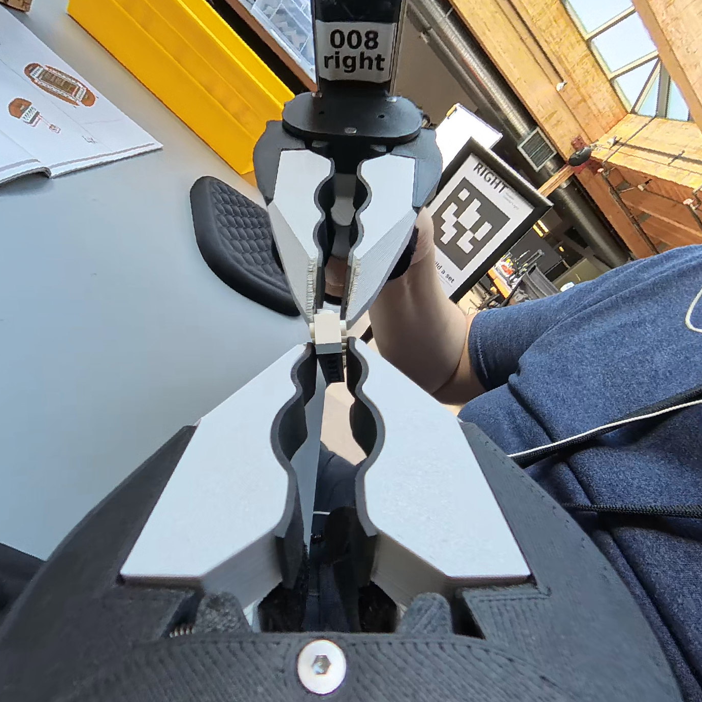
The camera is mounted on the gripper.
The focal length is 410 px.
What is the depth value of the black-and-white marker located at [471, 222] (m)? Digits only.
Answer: 0.998
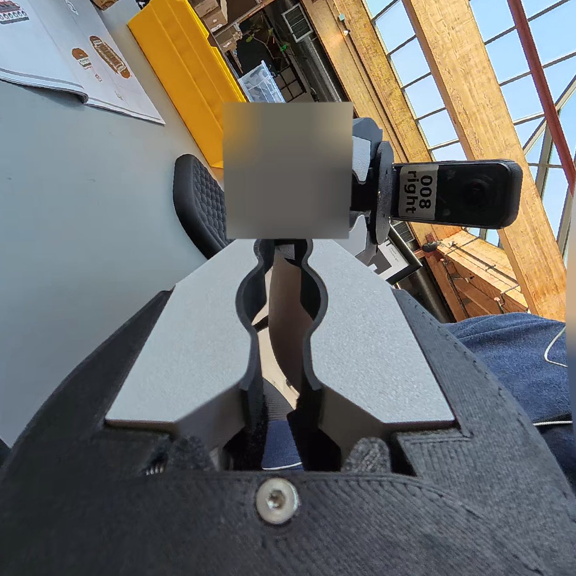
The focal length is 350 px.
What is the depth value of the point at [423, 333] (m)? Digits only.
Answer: 0.083
